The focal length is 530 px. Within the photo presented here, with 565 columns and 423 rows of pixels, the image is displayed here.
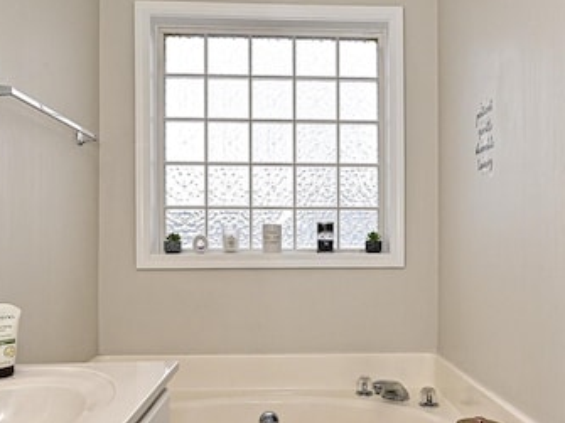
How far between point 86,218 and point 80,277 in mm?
240

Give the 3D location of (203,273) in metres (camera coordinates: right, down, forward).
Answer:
(-0.33, 0.27, 2.29)

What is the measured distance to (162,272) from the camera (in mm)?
2299

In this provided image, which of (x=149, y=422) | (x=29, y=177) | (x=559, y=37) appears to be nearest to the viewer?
(x=149, y=422)

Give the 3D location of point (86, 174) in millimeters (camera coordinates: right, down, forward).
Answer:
(-760, -140, 2182)

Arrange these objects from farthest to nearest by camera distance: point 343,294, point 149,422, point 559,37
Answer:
point 343,294 → point 559,37 → point 149,422

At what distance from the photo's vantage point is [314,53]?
244 centimetres

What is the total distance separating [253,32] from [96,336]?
57.8 inches

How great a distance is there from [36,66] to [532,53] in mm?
1472

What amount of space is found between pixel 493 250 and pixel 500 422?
514mm

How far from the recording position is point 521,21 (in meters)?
1.45

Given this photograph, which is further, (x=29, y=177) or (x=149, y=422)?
(x=29, y=177)

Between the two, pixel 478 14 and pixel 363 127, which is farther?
pixel 363 127

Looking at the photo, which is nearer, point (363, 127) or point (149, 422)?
point (149, 422)

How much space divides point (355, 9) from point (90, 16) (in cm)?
107

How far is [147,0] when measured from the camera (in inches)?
92.3

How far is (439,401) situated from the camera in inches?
78.4

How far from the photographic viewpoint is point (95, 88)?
2278 millimetres

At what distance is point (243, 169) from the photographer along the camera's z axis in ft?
7.93

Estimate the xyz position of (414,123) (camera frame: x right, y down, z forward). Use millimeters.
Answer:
(575, -376, 2295)

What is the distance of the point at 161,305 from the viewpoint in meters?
2.28

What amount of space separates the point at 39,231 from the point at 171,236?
0.62m

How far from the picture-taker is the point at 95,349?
2248mm
